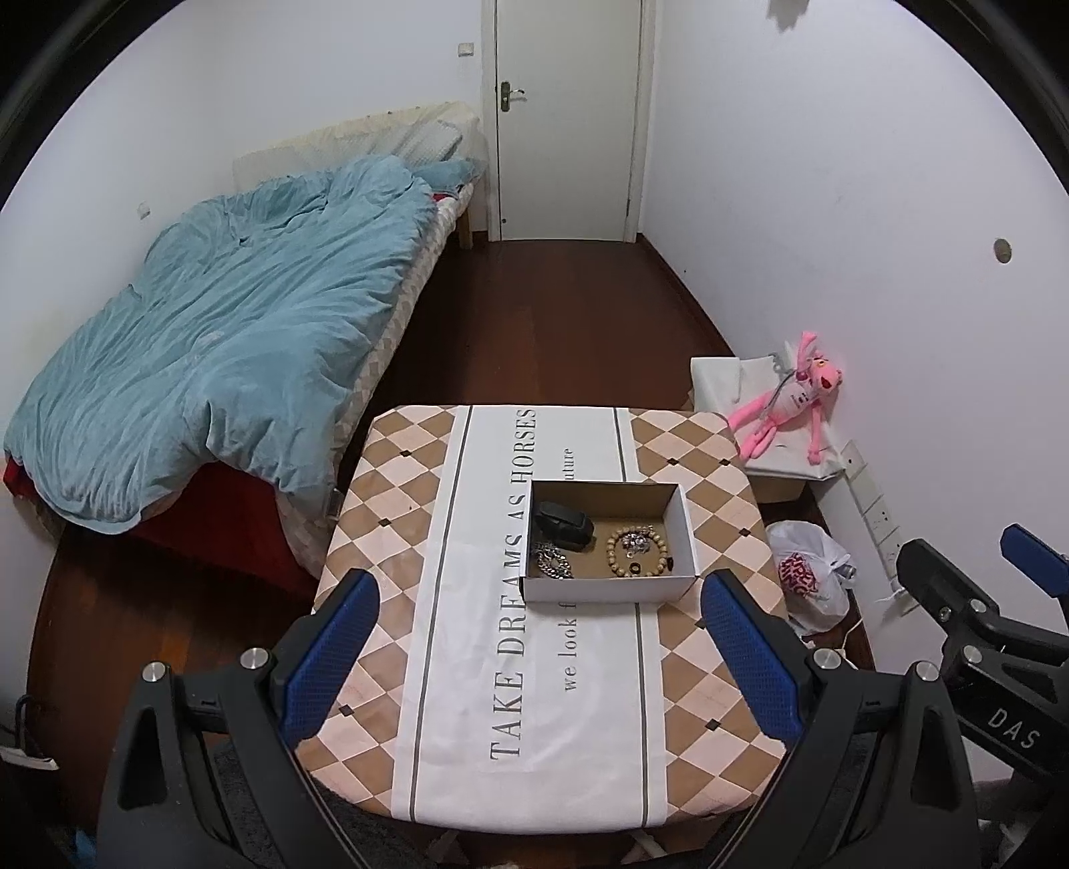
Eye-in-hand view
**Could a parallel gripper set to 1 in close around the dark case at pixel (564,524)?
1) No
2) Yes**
1) No

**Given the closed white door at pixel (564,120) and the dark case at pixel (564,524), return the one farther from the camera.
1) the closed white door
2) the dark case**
1) the closed white door

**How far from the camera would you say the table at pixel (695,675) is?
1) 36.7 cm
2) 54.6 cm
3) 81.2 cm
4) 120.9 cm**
1) 36.7 cm

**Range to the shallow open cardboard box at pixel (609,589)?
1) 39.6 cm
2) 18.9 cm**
1) 39.6 cm

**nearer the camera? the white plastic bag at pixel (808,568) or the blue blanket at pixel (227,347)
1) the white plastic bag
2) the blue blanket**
2) the blue blanket

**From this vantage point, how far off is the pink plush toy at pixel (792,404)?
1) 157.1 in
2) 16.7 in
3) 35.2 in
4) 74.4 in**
3) 35.2 in

